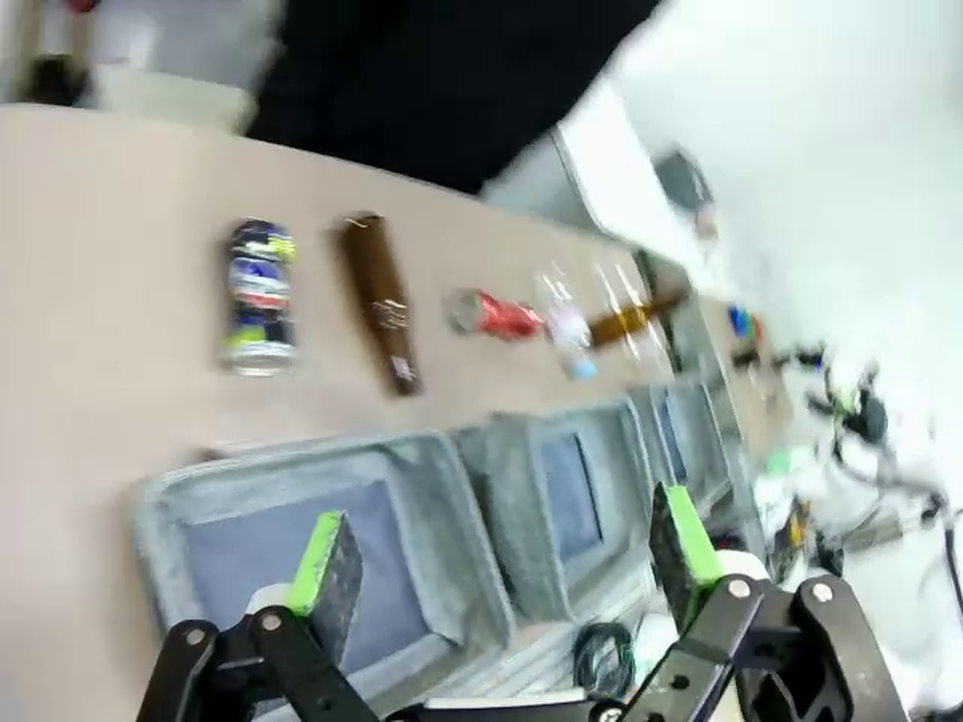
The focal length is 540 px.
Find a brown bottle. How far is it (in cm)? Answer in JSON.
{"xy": [366, 248], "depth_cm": 54.3}
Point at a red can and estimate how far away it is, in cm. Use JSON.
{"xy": [476, 312], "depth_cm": 64.9}
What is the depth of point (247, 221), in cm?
43.8
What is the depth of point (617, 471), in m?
0.763
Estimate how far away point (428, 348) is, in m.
0.621
